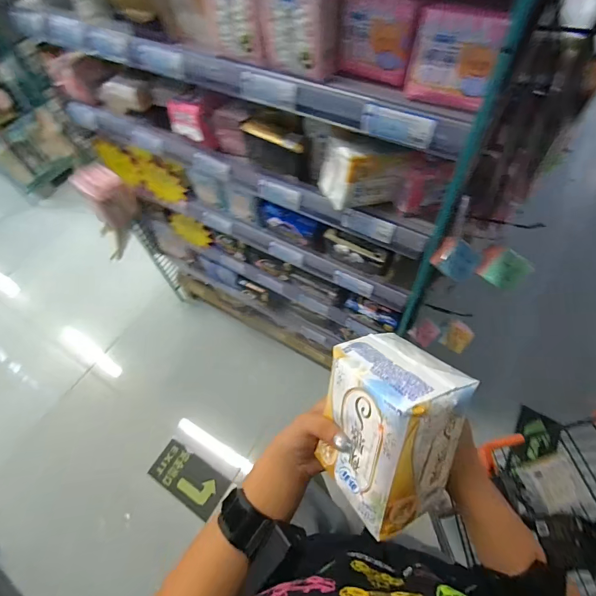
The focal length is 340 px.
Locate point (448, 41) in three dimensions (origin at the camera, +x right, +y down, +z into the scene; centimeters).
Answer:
(16.6, -28.2, 36.0)

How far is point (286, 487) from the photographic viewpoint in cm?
34.9

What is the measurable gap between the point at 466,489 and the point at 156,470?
4.456 feet

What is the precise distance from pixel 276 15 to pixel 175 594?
0.644m

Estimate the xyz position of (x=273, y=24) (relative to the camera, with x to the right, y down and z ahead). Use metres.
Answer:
(-0.032, -0.364, 0.441)

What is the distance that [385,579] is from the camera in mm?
308

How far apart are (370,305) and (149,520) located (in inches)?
82.80

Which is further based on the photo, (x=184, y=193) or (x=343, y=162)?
(x=184, y=193)

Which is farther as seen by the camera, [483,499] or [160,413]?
[160,413]

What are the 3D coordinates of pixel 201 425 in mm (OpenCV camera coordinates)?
(-604, 799, 2239)

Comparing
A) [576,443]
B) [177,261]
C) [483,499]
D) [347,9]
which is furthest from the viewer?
[177,261]

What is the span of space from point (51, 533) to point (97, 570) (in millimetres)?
353

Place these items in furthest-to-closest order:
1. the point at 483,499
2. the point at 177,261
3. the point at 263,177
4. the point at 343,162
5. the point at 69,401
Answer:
the point at 69,401
the point at 177,261
the point at 263,177
the point at 343,162
the point at 483,499

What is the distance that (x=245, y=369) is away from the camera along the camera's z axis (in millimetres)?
2253

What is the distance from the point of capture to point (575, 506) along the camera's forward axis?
0.813 meters

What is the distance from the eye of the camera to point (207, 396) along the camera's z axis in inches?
87.95

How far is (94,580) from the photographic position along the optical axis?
1.949m

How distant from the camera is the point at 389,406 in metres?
0.247

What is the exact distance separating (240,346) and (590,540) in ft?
5.856

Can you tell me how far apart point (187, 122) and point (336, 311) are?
0.584 meters

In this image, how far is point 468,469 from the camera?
1.107 ft

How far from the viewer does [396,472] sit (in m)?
0.255

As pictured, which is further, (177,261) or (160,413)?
(160,413)
